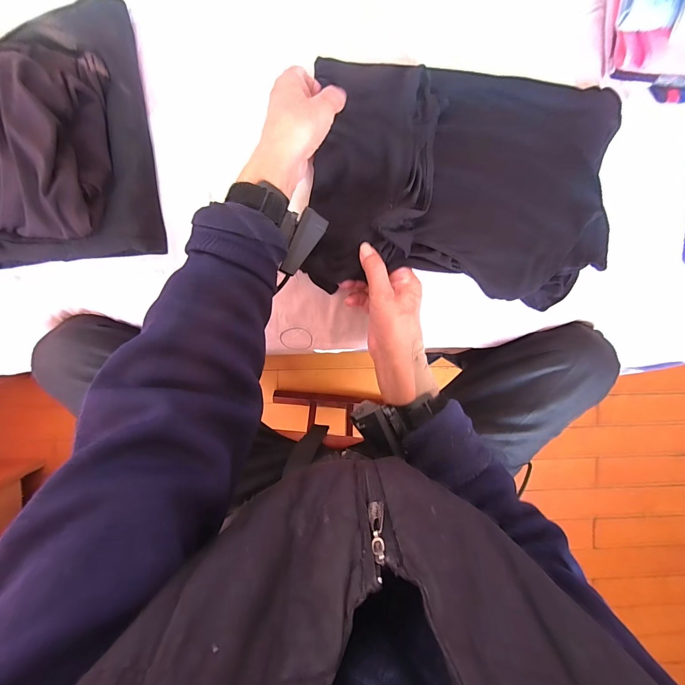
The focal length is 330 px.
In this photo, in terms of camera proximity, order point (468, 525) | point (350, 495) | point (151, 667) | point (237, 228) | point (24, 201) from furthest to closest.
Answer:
point (24, 201)
point (237, 228)
point (350, 495)
point (468, 525)
point (151, 667)

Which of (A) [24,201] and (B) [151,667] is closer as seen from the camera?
(B) [151,667]

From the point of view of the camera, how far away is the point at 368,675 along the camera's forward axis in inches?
6.44

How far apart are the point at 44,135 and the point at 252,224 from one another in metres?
0.232

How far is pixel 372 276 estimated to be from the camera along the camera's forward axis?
0.343 m

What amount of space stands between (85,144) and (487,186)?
1.470ft

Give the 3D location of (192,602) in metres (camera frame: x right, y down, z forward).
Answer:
(-0.070, 0.122, 0.153)

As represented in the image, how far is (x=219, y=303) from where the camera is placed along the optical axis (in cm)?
25.4

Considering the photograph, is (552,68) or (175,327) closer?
(175,327)

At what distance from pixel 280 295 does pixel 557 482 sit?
1.044 m

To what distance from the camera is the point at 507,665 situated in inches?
5.77

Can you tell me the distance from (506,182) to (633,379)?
3.954 feet

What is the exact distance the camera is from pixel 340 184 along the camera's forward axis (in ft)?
1.209

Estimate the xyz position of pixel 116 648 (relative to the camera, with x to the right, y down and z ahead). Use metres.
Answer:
(-0.091, 0.124, 0.132)

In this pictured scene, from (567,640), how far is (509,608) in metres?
0.031

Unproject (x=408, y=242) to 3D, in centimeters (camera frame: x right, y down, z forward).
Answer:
(7.2, -10.9, 35.6)

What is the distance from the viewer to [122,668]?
0.415 ft

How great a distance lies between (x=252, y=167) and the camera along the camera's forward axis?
28.7cm

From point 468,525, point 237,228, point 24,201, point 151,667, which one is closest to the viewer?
point 151,667

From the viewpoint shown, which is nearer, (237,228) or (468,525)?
(468,525)

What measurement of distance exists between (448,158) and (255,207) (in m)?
0.252

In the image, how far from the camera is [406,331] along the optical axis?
1.100ft

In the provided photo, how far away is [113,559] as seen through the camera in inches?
6.16
